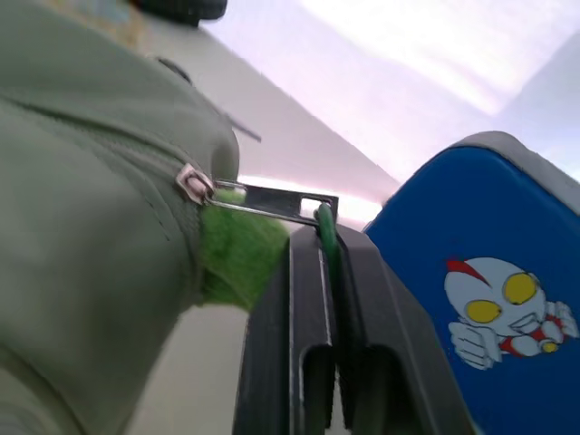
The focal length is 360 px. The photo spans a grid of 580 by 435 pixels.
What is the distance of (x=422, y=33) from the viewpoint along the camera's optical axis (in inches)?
23.92

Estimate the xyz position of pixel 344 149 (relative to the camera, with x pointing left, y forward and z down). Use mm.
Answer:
(-98, 574, -107)

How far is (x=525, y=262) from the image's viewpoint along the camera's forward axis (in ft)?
0.837

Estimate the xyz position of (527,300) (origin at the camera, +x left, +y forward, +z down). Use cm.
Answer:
(-18.1, 26.1, 6.2)

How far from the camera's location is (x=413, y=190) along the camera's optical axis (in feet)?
0.969

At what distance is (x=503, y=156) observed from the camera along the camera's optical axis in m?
0.255

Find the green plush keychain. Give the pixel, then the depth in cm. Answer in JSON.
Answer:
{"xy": [233, 257], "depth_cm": 9.9}

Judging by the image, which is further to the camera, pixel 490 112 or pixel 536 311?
pixel 490 112

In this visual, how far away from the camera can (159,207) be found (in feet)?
0.320

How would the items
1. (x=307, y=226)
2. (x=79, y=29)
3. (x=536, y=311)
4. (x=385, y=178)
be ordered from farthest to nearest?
(x=385, y=178)
(x=536, y=311)
(x=79, y=29)
(x=307, y=226)

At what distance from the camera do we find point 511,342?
27.6 cm

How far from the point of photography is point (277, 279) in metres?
0.070

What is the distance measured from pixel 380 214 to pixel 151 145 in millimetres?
255

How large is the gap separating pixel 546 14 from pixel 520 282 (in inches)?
19.29

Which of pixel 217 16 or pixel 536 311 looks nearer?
pixel 536 311

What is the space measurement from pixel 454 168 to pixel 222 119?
195 millimetres

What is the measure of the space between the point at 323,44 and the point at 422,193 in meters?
0.522

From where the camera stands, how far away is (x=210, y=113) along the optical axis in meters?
0.142
